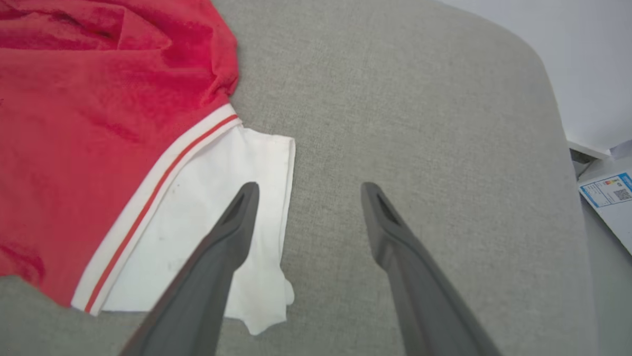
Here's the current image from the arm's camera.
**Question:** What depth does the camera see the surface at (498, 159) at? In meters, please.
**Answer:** 0.245 m

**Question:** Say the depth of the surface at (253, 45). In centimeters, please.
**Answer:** 23.5 cm

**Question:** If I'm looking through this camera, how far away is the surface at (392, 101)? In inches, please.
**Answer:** 9.6 in

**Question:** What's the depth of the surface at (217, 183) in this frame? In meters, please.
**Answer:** 0.181 m

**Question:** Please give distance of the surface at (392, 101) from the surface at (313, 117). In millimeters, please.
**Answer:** 81 mm

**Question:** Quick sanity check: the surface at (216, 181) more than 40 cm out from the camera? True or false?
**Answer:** false

